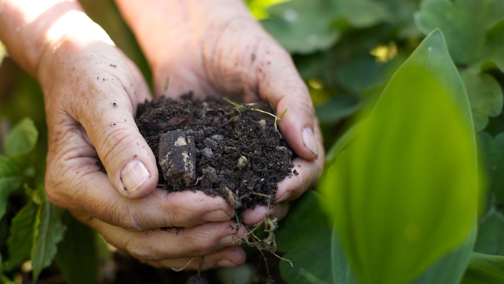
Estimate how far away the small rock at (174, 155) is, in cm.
35.8
